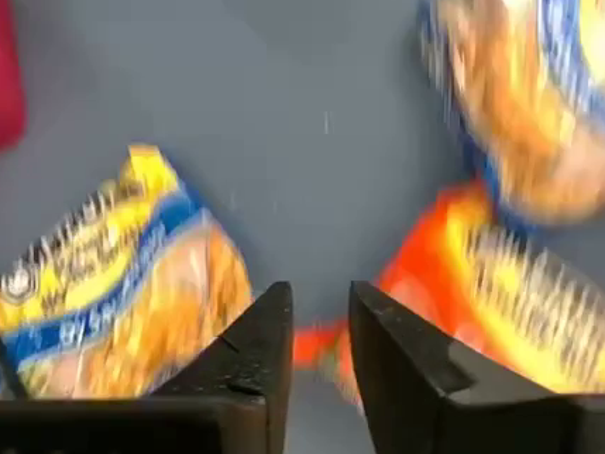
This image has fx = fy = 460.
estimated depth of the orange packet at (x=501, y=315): 7.4 inches.
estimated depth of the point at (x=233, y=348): 2.8 inches.
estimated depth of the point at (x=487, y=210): 8.4 inches.
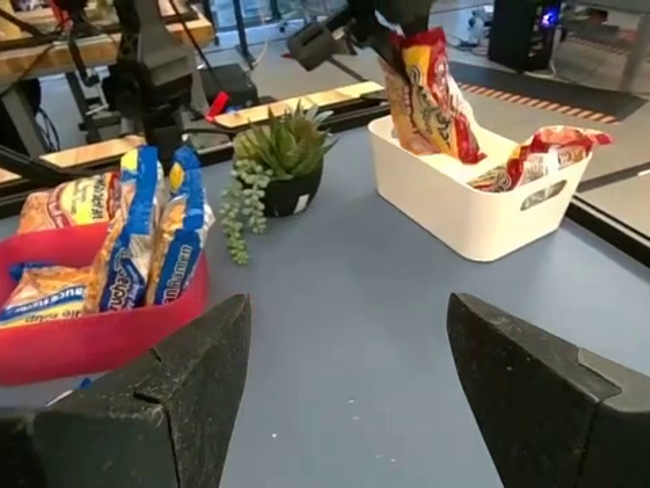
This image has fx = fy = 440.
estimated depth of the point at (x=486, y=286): 15.4 inches.
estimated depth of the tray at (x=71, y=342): 12.5 inches.
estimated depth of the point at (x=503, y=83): 116.6 inches.
